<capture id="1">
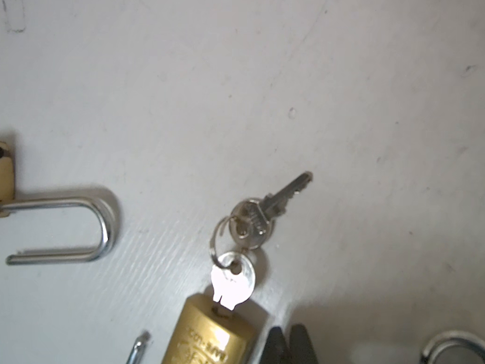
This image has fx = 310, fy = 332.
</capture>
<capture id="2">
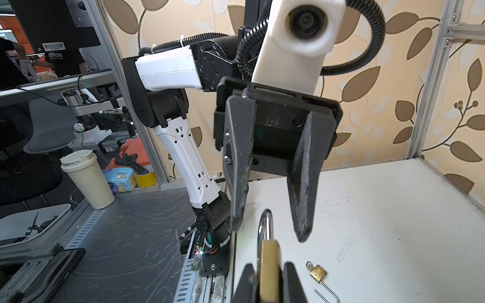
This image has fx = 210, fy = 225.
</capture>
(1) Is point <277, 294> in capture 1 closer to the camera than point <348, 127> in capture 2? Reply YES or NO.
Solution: YES
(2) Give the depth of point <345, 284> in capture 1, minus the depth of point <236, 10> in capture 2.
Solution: -0.533 m
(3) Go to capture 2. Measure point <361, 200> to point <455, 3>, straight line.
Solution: 0.626 m
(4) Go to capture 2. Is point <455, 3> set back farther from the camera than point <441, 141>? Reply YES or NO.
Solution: NO
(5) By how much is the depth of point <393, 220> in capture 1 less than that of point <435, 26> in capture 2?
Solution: 0.522 m
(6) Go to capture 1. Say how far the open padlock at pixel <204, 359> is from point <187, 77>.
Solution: 0.090 m
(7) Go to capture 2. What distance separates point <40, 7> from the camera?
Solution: 0.689 m
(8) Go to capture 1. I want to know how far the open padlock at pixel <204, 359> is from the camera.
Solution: 0.101 m
